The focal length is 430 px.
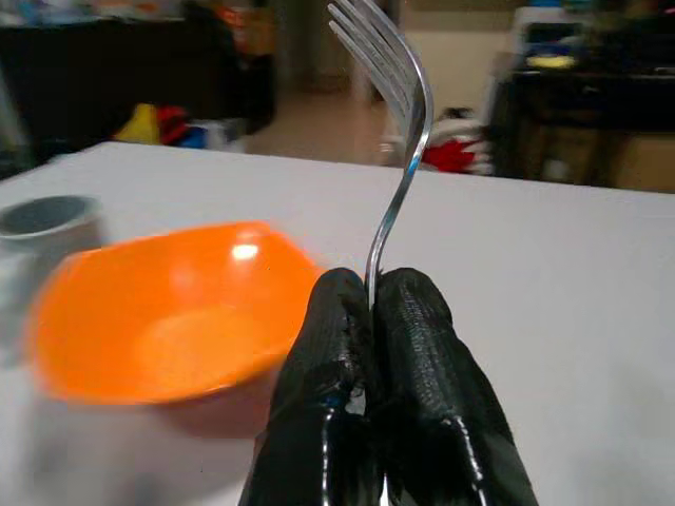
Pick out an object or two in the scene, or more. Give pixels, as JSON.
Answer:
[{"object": "metal fork", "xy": [423, 114]}]

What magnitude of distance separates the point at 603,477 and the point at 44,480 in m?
0.305

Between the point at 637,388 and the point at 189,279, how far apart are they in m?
0.331

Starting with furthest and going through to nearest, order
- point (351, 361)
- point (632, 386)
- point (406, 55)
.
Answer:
point (632, 386) > point (406, 55) > point (351, 361)

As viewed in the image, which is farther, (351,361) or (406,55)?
(406,55)

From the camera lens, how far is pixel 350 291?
0.083 meters

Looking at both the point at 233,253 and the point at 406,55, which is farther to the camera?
the point at 233,253

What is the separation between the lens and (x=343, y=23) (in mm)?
118

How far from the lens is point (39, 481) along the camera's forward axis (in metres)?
0.229

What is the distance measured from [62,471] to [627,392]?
0.347 m

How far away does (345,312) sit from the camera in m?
0.076

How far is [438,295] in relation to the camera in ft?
0.279

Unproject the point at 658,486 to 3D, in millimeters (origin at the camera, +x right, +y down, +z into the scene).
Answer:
(171, 126, 231)

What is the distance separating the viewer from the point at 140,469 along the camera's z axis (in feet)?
0.769

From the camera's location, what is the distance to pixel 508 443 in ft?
0.197

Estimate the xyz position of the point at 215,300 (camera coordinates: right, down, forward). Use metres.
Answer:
(-0.099, 0.040, 0.339)

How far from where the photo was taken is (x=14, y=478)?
0.757ft

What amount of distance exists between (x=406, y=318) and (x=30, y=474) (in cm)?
26.4
